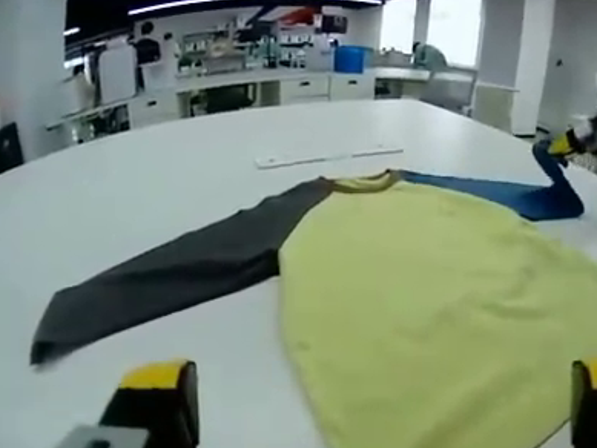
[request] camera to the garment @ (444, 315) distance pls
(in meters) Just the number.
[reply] 0.24
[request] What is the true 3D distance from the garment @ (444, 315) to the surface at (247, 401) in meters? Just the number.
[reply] 0.17
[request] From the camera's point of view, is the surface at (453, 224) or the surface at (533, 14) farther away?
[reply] surface at (533, 14)
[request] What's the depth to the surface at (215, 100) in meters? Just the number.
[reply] 3.13
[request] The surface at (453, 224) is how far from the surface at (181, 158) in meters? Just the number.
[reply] 0.56
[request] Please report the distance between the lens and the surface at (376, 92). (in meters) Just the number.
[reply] 2.88
